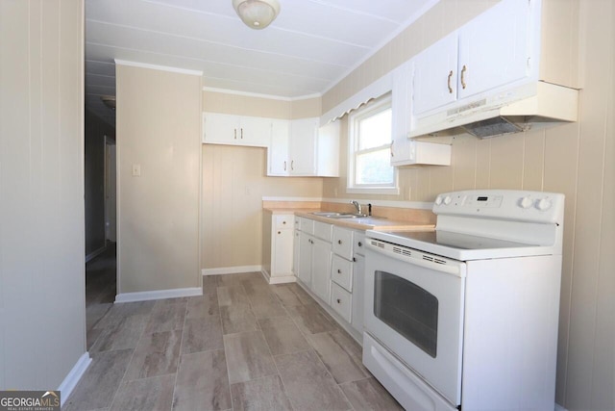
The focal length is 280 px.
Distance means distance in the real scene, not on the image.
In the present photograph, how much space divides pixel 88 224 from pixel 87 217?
0.45 ft

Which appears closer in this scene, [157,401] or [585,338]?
[585,338]

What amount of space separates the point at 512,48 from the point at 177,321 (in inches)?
113

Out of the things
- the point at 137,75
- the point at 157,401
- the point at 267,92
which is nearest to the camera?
the point at 157,401

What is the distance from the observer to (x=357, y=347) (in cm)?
203

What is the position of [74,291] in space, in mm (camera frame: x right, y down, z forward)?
(-1343, 493, 1642)

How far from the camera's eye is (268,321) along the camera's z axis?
2439mm

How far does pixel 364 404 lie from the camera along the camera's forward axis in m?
1.48

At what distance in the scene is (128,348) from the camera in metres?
1.97

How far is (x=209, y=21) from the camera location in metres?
2.14

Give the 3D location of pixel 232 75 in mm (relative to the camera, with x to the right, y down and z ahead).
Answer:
(-829, -1425, 3129)

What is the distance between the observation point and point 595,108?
1226 millimetres

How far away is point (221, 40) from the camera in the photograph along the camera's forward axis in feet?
7.91

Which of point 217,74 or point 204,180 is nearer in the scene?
point 217,74

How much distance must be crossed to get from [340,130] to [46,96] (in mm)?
2798

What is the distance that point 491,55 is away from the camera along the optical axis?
4.59 ft

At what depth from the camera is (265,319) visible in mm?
2475

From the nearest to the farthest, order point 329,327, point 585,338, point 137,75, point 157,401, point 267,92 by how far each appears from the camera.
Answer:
point 585,338
point 157,401
point 329,327
point 137,75
point 267,92

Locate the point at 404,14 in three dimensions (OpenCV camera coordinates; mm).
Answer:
(691, -1362, 2039)

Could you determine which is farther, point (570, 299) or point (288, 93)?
point (288, 93)

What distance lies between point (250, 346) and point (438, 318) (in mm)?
1384

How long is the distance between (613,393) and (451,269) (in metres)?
0.85

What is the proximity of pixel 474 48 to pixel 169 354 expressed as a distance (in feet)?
8.50
